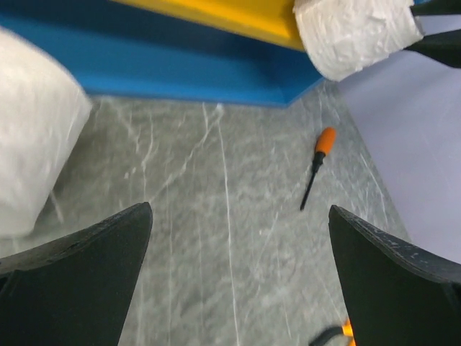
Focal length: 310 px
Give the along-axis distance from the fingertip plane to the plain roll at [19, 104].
About 0.068 m.
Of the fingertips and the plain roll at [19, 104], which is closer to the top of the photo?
The plain roll at [19, 104].
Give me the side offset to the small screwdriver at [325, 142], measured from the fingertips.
0.133 m to the right.
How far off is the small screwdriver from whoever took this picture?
About 0.549 m.
